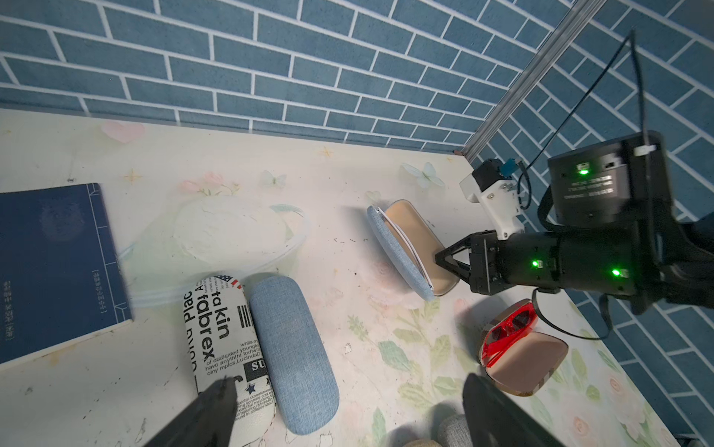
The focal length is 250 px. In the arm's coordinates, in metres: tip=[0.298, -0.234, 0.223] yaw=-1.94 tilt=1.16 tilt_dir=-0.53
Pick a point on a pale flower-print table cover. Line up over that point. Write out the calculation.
Pale flower-print table cover: pixel (100, 393)
Going straight down, the gripper lands at: (273, 421)
Offset right in the picture ≈ -0.155 m
Offset up in the picture ≈ 0.015 m
Picture right, in the arm's axes = (cos(yaw), sin(yaw)) = (cos(-1.94), sin(-1.94)) = (-0.361, -0.933)
Picture up, in the arm's axes = (-sin(yaw), cos(yaw)) = (0.933, -0.361)
Move = offset right * picture right + offset up * picture up = -0.155 * (-0.361, -0.933) + 0.015 * (0.933, -0.361) = (0.070, 0.139) m
Target = tip + move = (0.298, -0.234) + (0.070, 0.139) = (0.368, -0.095) m
Length of the move = sqrt(0.070^2 + 0.139^2) = 0.156 m
Lined up before the move (within 0.02 m)? 0.156 >= 0.02, so no
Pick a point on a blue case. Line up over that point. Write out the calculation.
Blue case: pixel (301, 374)
Going straight down, the gripper lands at: (273, 421)
Offset right in the picture ≈ 0.016 m
Offset up in the picture ≈ 0.034 m
Picture right, in the arm's axes = (cos(yaw), sin(yaw)) = (cos(-1.94), sin(-1.94)) = (-0.361, -0.933)
Picture up, in the arm's axes = (-sin(yaw), cos(yaw)) = (0.933, -0.361)
Move = offset right * picture right + offset up * picture up = 0.016 * (-0.361, -0.933) + 0.034 * (0.933, -0.361) = (0.026, -0.027) m
Target = tip + move = (0.298, -0.234) + (0.026, -0.027) = (0.324, -0.261) m
Length of the move = sqrt(0.026^2 + (-0.027)^2) = 0.037 m
Lined up before the move (within 0.02 m)? 0.037 >= 0.02, so no
